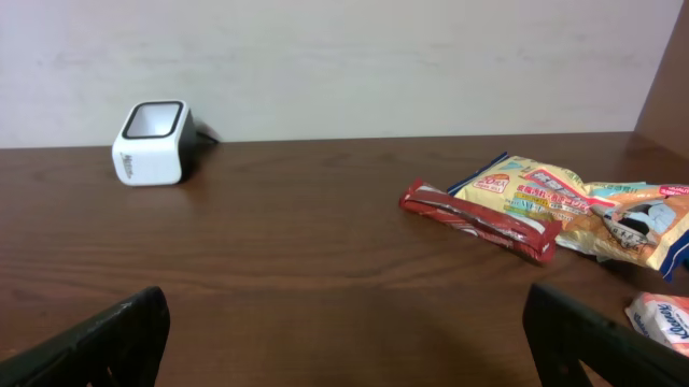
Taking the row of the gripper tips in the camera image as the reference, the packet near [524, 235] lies above it.
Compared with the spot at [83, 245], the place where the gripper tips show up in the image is lower.
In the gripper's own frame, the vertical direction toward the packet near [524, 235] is down.
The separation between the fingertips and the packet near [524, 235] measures 29 centimetres.
